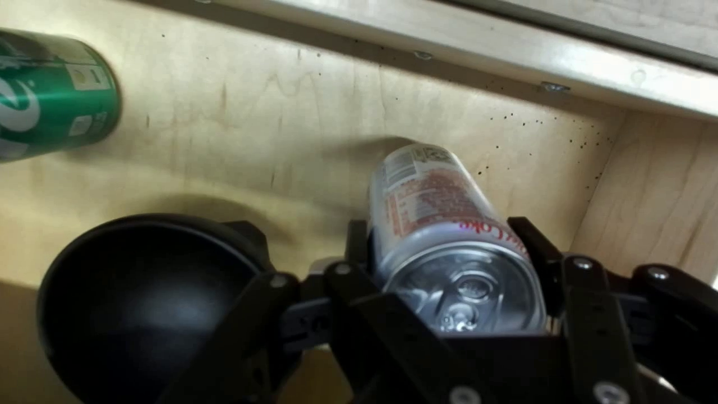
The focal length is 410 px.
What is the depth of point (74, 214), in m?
0.241
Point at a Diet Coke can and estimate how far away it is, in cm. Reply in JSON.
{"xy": [442, 196], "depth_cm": 14.9}
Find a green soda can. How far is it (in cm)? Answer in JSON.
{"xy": [59, 98], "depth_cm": 17.5}
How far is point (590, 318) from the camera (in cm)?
9.3
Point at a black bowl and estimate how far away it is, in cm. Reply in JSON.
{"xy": [128, 280], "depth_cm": 21.4}
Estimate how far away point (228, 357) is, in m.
0.089
